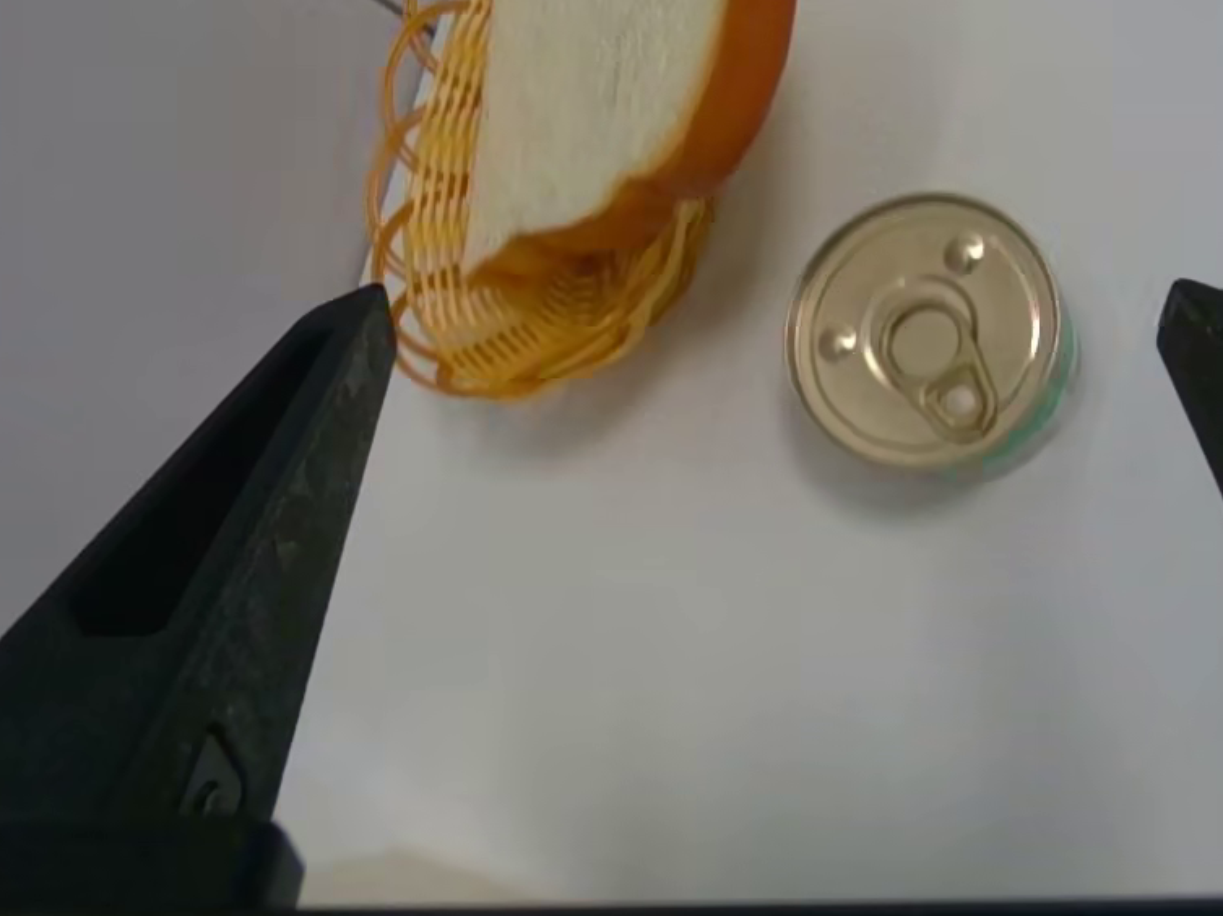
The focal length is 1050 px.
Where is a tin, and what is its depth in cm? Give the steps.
Location: (931, 345)
Endpoints: (786, 333), (1072, 333)
Size in pixels = 1072 - 786 = 286 px
Real size ≈ 6.8 cm
Distance = focal length × real size / size in pixels = 1050 × 6.8 / 286 = 25.0 cm
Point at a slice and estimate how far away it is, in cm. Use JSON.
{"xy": [642, 12], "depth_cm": 24.9}
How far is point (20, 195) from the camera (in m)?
0.30
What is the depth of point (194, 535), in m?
0.09
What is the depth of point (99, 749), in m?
0.07
